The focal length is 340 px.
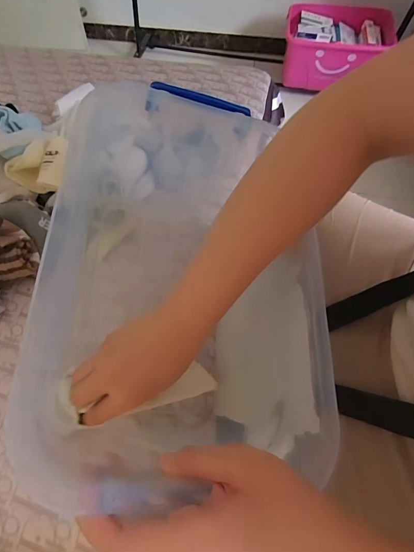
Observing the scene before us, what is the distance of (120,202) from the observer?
0.46 meters

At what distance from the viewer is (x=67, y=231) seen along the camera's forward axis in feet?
1.35

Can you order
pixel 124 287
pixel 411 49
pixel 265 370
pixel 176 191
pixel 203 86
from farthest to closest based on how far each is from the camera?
1. pixel 203 86
2. pixel 176 191
3. pixel 124 287
4. pixel 265 370
5. pixel 411 49

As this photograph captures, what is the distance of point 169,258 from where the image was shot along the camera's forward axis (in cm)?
45.1

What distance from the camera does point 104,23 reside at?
1238 mm

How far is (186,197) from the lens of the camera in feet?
1.61

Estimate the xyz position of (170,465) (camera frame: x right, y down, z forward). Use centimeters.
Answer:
(-2.6, 12.0, 23.3)

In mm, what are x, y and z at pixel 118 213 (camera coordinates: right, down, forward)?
(-124, -88, 441)

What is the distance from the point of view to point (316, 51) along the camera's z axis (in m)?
1.11

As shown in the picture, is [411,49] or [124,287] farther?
[124,287]

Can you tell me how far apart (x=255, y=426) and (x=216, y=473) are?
0.13m

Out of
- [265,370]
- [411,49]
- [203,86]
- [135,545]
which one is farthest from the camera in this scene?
[203,86]

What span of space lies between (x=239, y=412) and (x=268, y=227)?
19.3 cm

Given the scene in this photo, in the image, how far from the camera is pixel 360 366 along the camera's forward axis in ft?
1.42

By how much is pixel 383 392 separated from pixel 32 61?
0.79m

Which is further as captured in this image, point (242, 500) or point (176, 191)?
point (176, 191)

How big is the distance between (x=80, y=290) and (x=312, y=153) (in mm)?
318

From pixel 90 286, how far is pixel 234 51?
1.39 m

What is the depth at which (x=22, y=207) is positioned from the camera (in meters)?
0.39

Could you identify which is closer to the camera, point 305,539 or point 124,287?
point 305,539

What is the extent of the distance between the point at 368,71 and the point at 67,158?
0.35m

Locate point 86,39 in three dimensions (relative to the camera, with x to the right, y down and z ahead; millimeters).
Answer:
(-533, -1038, 1301)

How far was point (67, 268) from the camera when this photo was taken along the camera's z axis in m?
0.42
